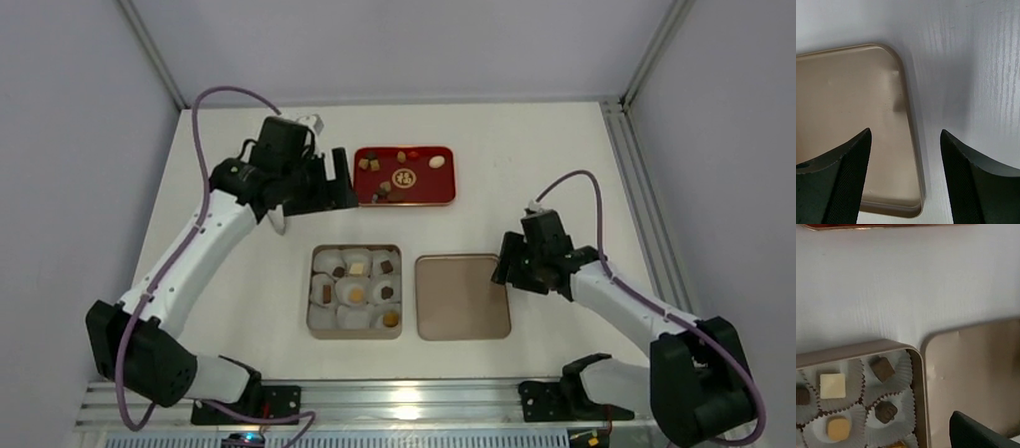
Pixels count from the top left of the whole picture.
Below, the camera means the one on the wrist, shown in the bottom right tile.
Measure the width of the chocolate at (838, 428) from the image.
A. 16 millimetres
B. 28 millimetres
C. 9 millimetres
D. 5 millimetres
B
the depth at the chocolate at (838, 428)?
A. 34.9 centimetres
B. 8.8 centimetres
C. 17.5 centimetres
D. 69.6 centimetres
A
